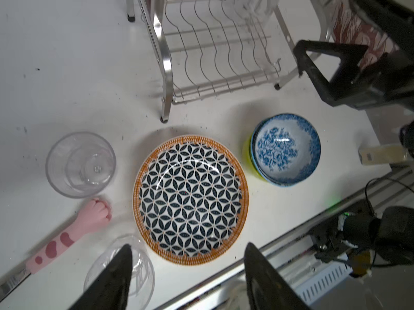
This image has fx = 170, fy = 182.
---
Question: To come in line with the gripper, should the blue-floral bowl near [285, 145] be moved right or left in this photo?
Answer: left

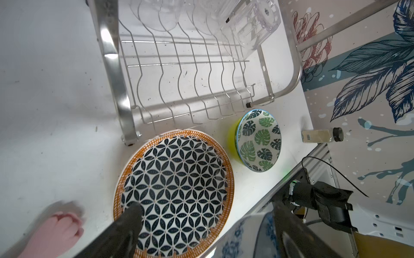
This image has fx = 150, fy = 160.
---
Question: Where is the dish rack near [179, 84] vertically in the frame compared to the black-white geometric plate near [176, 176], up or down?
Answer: up

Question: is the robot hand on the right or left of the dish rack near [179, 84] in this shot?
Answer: right

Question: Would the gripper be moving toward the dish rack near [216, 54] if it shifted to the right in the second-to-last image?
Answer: yes

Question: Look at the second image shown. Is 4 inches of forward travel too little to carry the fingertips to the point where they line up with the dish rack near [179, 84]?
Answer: yes

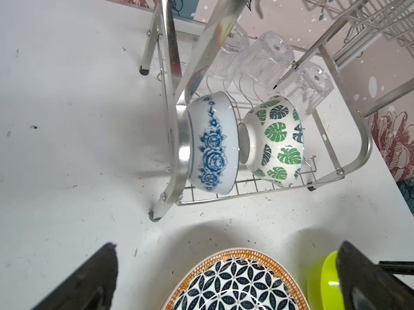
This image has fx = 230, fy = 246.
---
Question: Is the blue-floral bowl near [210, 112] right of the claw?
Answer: no

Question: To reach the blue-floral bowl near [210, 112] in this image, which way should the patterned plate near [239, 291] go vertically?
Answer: up

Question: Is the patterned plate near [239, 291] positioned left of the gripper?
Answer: no

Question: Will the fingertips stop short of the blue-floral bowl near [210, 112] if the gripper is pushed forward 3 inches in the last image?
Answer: yes

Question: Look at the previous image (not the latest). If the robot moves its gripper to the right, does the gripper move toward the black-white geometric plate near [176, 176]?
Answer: no

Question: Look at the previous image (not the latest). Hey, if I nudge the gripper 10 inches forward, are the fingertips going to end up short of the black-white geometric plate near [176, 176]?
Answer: no

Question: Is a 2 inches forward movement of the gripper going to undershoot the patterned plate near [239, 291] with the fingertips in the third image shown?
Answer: yes

